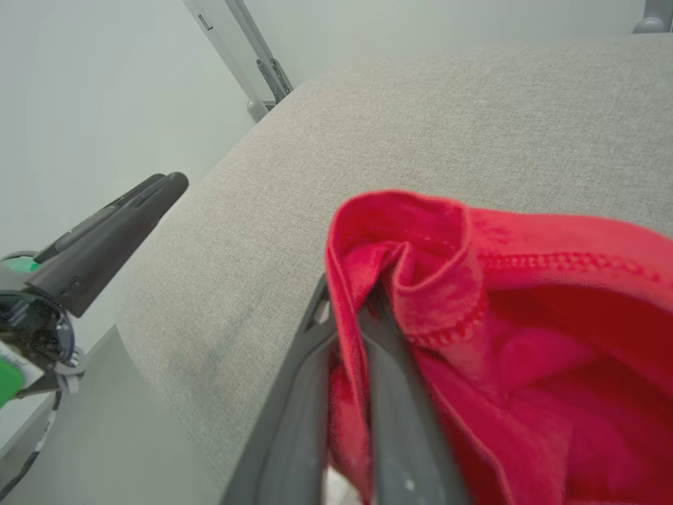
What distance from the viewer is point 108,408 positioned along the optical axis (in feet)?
2.593

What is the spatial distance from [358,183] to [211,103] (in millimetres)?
734

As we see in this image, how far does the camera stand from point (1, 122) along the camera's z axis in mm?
624

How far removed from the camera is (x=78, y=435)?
2.607 ft

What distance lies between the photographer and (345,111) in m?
0.405

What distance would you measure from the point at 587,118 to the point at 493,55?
15.5 cm

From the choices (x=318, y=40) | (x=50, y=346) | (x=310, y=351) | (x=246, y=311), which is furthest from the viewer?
(x=318, y=40)

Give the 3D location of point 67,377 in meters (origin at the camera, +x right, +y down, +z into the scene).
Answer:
(-0.129, 0.060, 0.162)

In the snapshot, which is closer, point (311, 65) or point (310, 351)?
point (310, 351)

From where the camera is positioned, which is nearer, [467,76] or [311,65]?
[467,76]

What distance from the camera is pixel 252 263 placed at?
1.044 ft

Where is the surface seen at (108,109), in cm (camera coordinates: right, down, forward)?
(-49.2, -30.8, 73.4)

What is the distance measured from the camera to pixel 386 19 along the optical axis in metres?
0.769

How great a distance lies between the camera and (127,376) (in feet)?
2.701

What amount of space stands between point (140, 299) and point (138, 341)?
50 mm

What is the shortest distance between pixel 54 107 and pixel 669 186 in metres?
0.928

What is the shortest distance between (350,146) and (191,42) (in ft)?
2.258

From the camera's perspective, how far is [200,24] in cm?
79.8

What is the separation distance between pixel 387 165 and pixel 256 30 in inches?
40.72

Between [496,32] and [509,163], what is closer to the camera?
[509,163]

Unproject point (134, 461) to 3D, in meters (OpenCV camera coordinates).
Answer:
(-0.405, 0.420, 0.682)

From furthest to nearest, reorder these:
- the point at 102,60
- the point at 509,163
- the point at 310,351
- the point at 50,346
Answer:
the point at 102,60, the point at 509,163, the point at 50,346, the point at 310,351

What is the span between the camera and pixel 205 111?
87.6 centimetres
